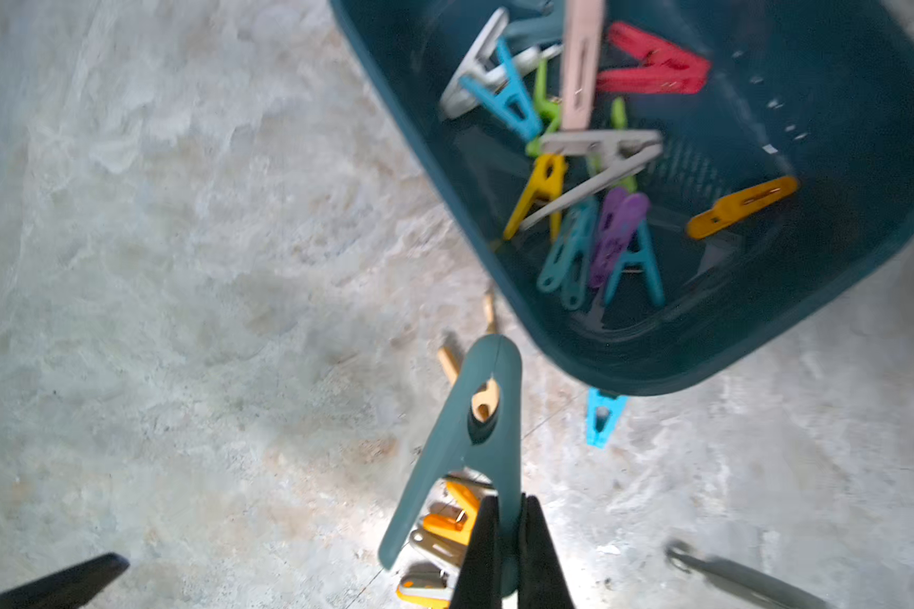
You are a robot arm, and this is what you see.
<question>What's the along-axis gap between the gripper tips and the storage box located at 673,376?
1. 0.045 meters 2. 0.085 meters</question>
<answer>1</answer>
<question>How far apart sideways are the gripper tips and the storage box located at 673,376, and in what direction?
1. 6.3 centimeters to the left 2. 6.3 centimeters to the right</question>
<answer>2</answer>
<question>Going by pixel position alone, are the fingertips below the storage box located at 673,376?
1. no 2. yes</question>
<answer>2</answer>
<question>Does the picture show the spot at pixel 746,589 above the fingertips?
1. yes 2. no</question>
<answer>2</answer>
